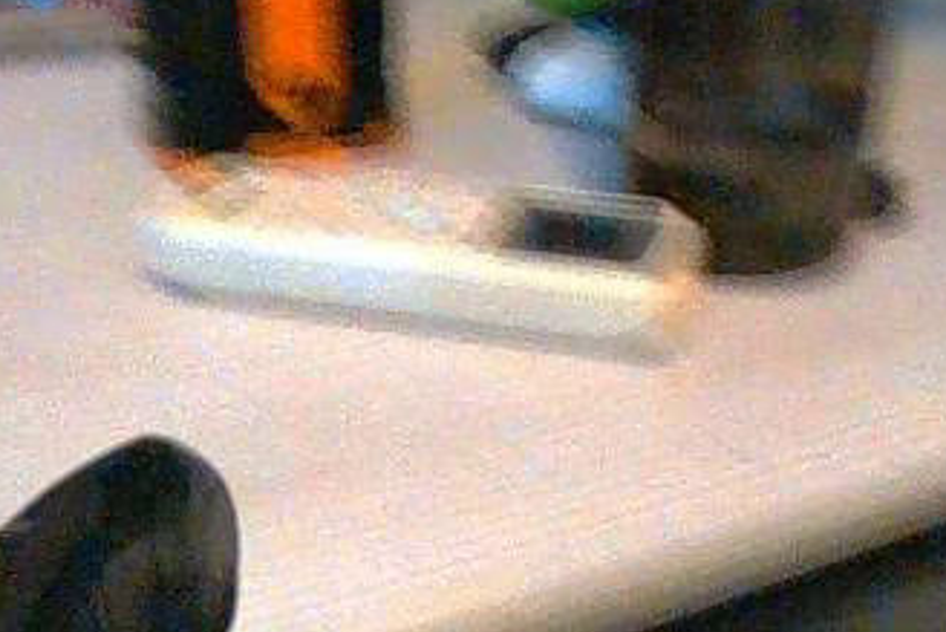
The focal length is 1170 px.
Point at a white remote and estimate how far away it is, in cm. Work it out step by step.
Position in the image: (555, 264)
Edge pixels: (146, 208), (695, 281)
Size in the image = sqrt((695 - 146)^2 + (281 - 208)^2) = 554 px
Physical size: about 18.5 cm
Distance = focal length * physical size / size in the image = 1170 * 18.5 / 554 = 39.1 cm
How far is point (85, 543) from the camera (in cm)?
7.6
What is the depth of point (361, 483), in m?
0.304
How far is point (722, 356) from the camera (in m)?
0.358
